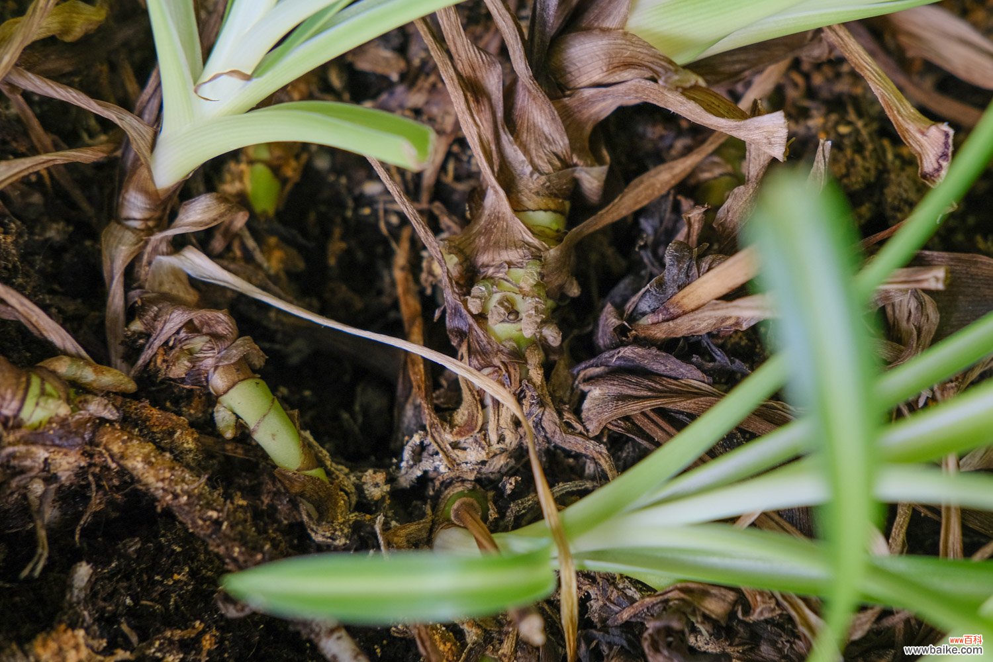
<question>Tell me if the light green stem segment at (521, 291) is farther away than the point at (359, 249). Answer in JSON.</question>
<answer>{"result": false}</answer>
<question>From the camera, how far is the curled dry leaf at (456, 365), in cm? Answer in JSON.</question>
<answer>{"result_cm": 16.9}</answer>
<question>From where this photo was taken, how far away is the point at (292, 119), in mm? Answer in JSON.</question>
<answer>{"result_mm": 144}</answer>
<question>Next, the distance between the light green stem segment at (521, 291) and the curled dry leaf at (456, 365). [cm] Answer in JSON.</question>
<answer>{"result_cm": 2.5}</answer>
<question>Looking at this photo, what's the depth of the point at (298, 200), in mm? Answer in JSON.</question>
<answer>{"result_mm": 229}</answer>
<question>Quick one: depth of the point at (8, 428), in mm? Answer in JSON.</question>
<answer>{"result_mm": 145}</answer>
